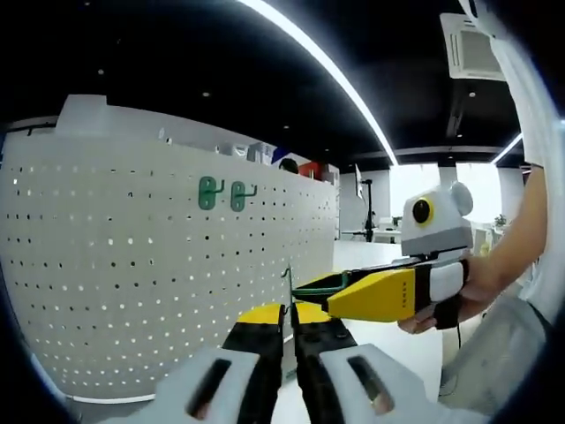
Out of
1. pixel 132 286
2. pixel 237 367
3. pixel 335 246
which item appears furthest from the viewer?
pixel 335 246

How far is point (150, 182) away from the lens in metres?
0.17

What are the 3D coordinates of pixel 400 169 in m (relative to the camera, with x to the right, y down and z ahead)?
(3.473, -1.399, 4.717)

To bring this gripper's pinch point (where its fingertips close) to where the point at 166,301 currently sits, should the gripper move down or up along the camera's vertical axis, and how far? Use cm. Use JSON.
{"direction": "down", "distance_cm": 5.8}

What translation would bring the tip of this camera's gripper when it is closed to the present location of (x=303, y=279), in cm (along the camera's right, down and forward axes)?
(4.4, 9.3, 27.9)

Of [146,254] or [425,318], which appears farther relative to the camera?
[146,254]

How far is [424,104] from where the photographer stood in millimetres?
2174

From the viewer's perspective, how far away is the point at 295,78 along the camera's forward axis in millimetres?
2066

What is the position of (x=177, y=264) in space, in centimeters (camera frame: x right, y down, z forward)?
(-13.3, 6.1, 20.0)

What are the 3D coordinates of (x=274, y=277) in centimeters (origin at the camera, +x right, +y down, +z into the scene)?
(-1.8, 11.5, 33.4)

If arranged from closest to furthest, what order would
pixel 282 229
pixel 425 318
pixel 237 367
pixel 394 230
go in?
1. pixel 237 367
2. pixel 425 318
3. pixel 282 229
4. pixel 394 230

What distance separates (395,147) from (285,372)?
5190 mm

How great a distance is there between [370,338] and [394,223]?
3.75m

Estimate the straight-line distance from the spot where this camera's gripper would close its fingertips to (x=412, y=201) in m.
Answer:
0.15

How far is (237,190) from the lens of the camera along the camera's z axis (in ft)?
0.88

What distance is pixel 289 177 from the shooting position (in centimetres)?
36.1

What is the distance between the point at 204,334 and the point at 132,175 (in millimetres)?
236

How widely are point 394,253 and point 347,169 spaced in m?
4.38

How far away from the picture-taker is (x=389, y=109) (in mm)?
2597

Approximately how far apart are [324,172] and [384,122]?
80.89 inches

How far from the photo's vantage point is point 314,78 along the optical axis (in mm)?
2063

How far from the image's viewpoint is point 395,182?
187.69 inches

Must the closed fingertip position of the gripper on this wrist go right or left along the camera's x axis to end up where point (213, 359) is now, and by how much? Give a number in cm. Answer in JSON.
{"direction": "left", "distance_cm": 2.3}

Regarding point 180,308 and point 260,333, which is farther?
point 180,308

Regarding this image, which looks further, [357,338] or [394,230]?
[394,230]

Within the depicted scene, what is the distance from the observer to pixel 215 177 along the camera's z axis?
0.24 metres

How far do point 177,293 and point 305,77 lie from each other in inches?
108.59
